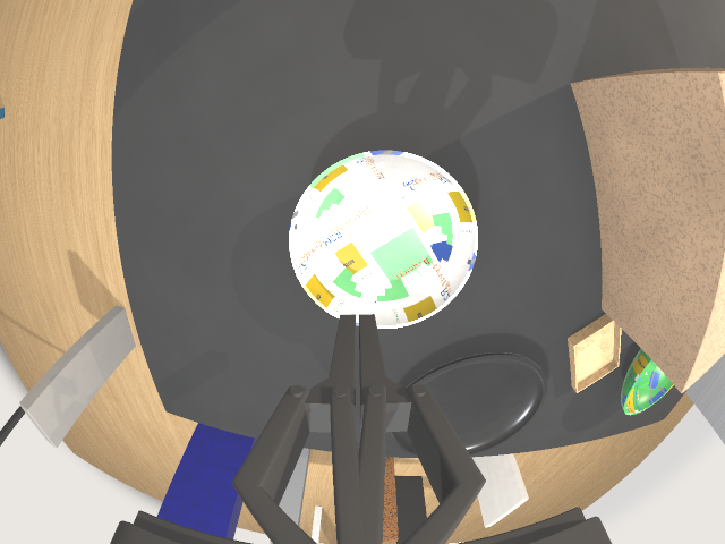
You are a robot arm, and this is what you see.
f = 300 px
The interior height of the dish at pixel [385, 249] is 2.9 cm.
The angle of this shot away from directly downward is 25°.
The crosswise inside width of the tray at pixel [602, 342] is 6.2 cm.
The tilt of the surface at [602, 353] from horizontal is 0°.
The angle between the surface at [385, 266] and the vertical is 90°.
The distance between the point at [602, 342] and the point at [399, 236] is 26.5 cm.
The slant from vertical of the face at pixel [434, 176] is 28°.
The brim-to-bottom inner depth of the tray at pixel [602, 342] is 1.2 cm.
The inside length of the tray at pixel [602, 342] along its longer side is 8.6 cm.
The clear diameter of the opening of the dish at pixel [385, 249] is 11.1 cm.
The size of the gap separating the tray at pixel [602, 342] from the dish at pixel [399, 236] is 16.1 cm.
